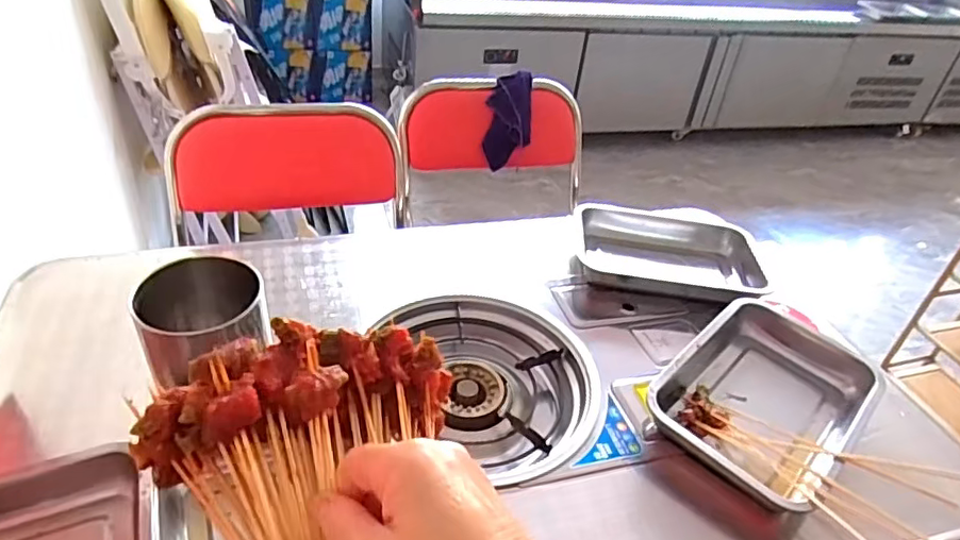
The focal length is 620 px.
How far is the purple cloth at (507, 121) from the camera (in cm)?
136.3
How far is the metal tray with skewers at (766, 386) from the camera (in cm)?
84.4
